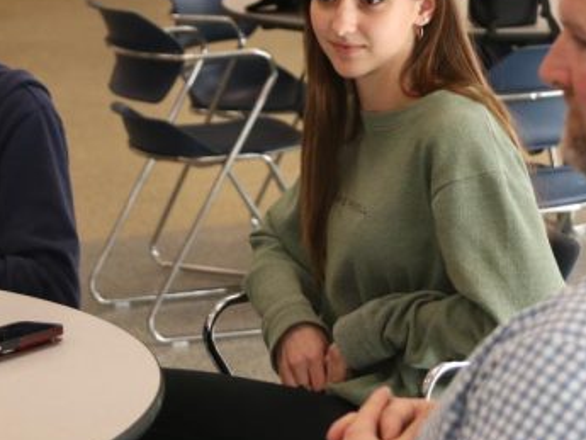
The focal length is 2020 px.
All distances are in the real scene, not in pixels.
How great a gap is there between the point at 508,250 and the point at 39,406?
31.6 inches

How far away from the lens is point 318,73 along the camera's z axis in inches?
119

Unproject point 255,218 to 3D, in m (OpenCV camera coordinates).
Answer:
(-0.10, 0.00, 5.43)

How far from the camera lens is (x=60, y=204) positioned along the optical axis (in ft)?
10.4

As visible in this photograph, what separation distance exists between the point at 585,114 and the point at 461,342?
1.06 m

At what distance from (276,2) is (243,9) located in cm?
10

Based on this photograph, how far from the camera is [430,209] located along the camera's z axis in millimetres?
2866

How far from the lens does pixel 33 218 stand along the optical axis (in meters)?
3.13

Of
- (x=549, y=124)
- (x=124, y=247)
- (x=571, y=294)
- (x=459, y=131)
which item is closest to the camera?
(x=571, y=294)

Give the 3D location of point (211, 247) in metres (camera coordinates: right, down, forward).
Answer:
(-0.23, 0.08, 5.83)

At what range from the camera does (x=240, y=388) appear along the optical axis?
2.85 metres

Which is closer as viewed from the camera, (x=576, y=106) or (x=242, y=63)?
(x=576, y=106)

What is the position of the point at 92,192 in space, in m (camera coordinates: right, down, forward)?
(-0.64, -0.09, 6.46)

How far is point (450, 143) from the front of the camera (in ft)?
9.26

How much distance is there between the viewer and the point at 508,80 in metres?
4.59

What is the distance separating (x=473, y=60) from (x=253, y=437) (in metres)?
0.70

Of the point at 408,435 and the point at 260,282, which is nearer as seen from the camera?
the point at 408,435

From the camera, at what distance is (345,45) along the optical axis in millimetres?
2970

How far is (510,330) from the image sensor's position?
1.67m

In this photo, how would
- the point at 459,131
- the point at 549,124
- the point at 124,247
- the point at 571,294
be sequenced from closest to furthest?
1. the point at 571,294
2. the point at 459,131
3. the point at 549,124
4. the point at 124,247

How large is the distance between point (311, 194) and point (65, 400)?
0.84 metres

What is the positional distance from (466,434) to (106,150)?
5487mm

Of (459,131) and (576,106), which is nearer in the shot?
(576,106)
